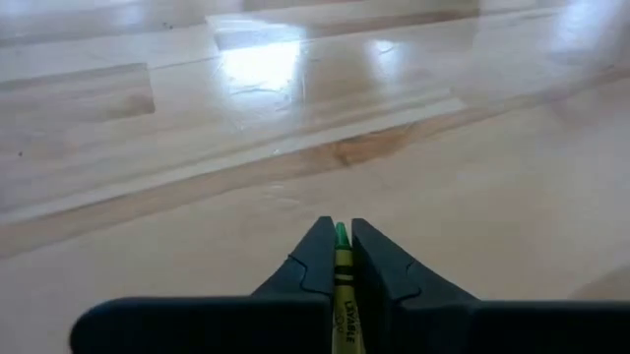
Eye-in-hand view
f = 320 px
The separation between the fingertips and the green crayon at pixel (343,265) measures 2 cm.
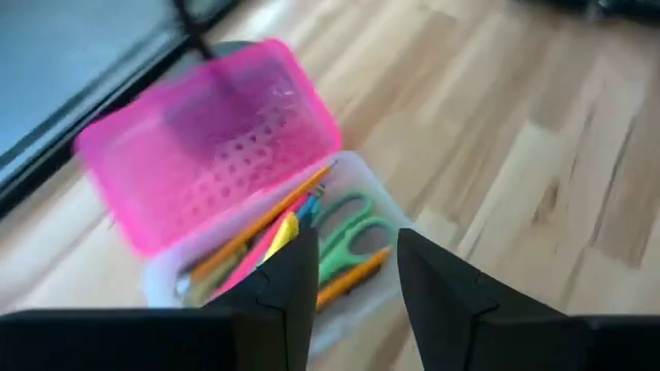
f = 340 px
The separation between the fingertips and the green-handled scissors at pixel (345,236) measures 19 cm.
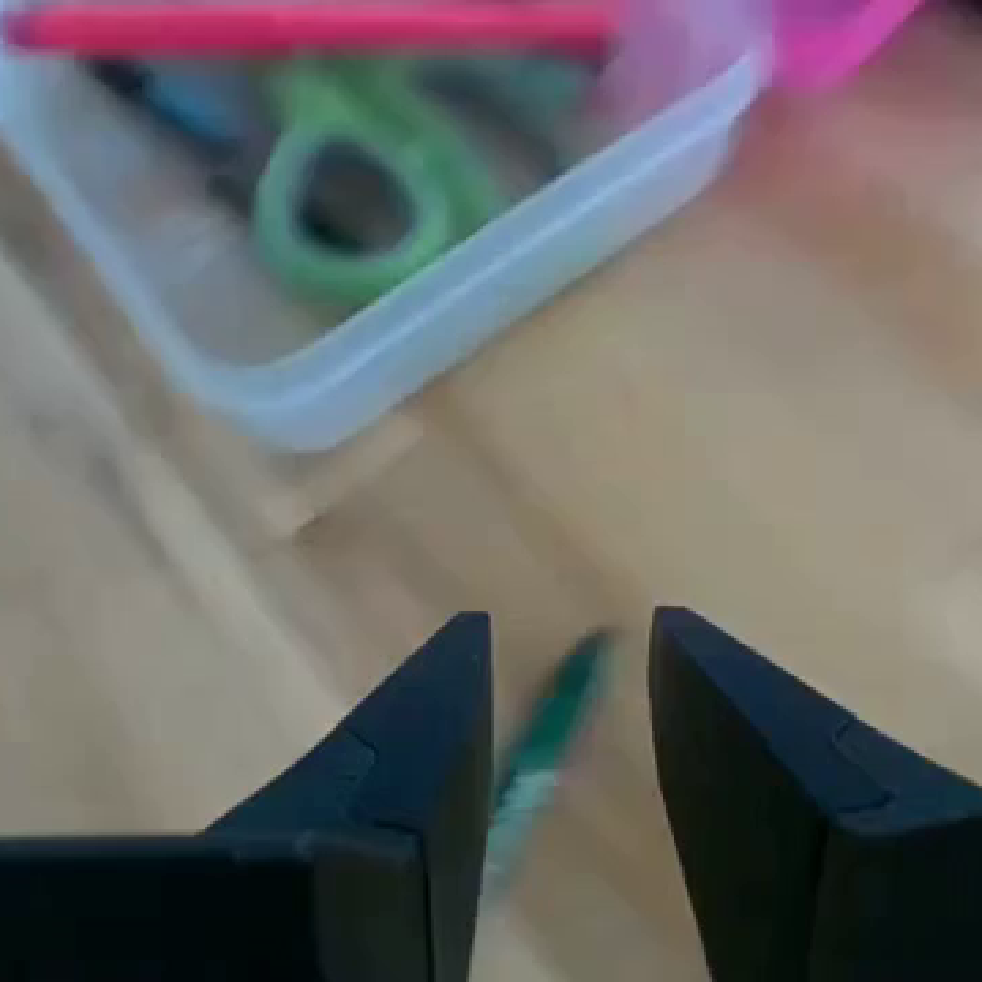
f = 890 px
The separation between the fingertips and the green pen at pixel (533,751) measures 6 cm.
